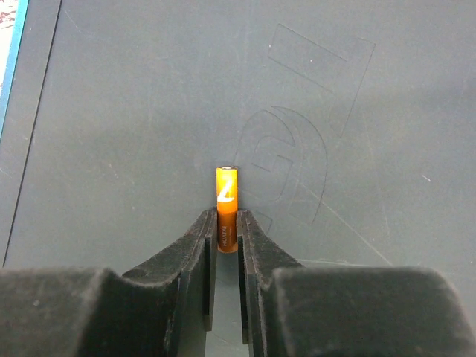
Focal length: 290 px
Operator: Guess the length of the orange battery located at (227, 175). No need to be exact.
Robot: 0.04 meters.
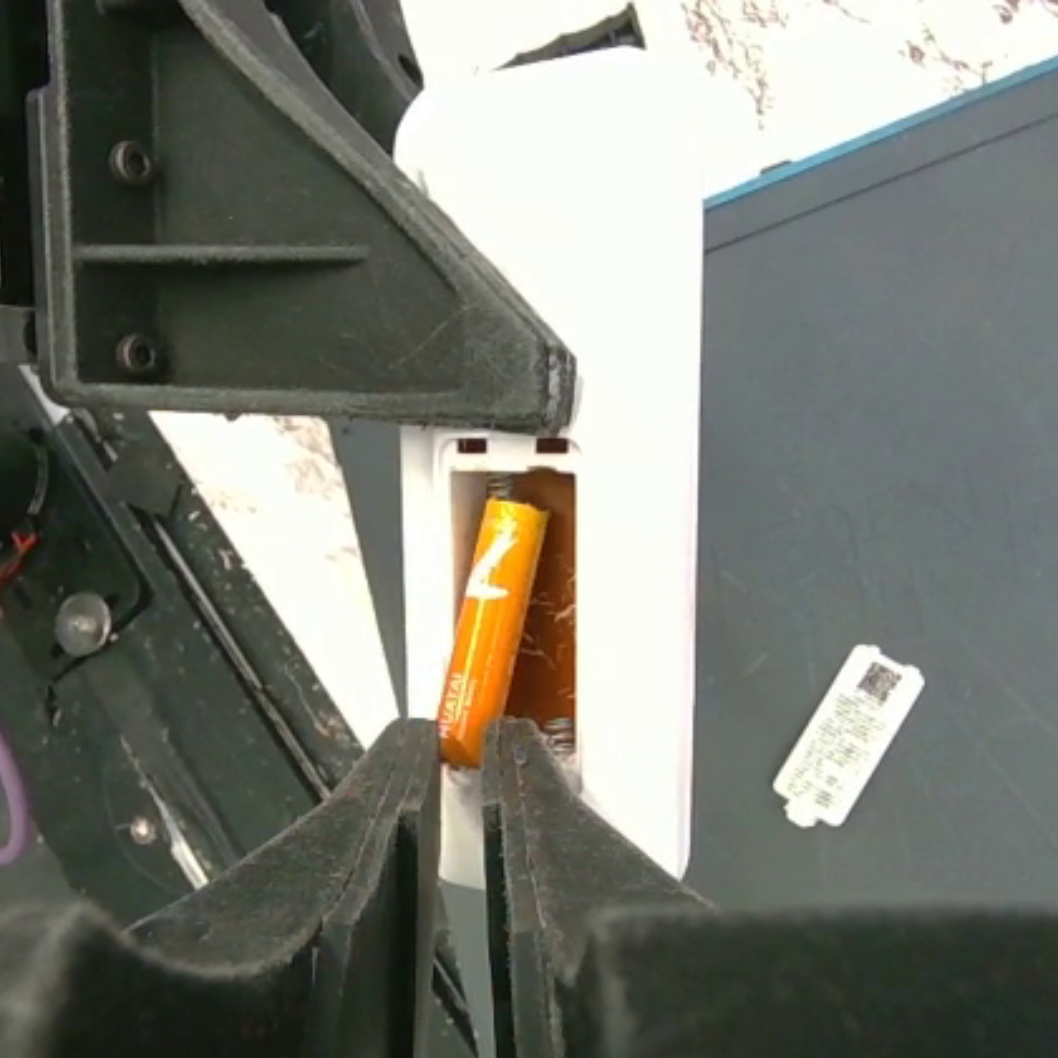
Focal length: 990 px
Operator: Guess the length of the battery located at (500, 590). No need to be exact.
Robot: 0.04 meters.
